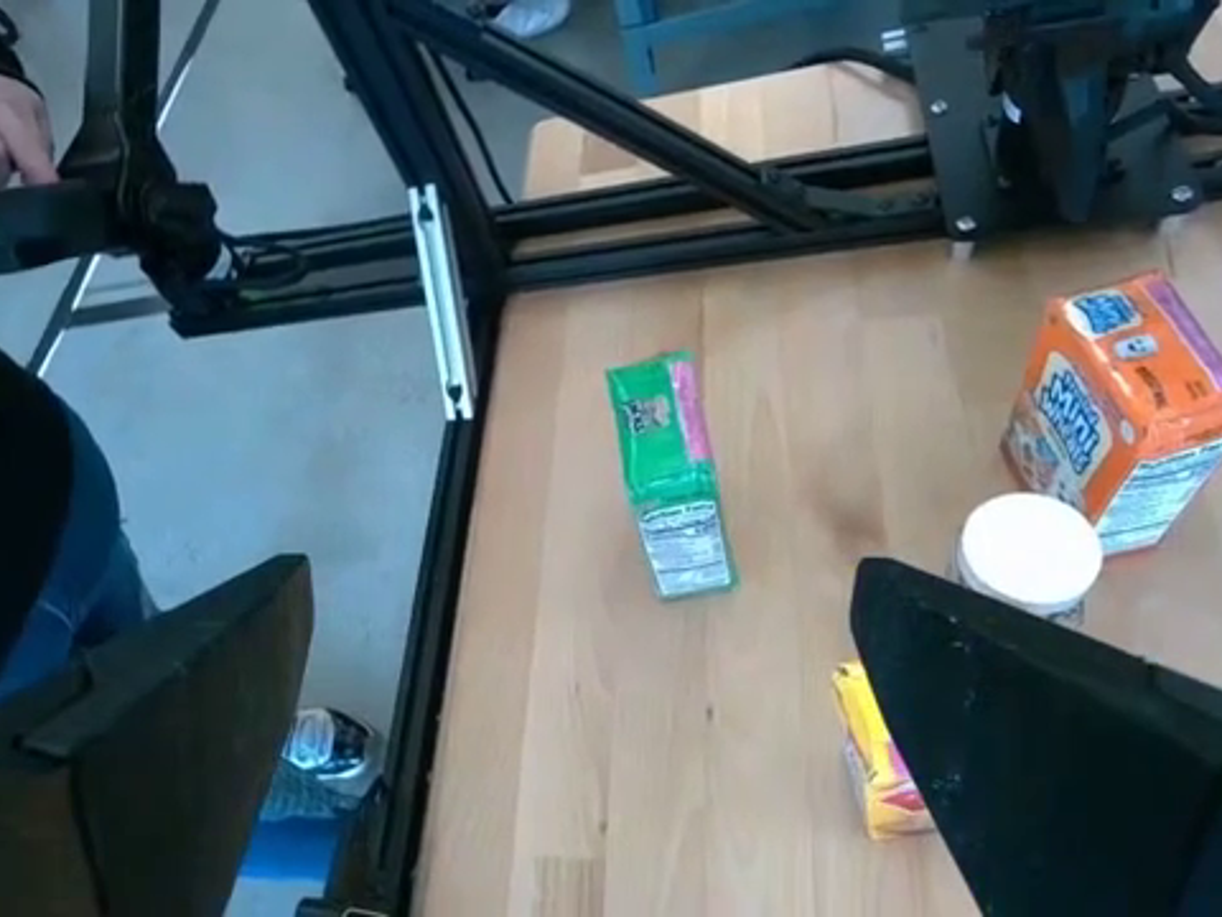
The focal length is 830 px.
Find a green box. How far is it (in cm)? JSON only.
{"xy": [670, 510], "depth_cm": 36.1}
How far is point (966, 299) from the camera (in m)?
0.48
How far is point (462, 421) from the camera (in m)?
0.56
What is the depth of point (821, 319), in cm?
51.1
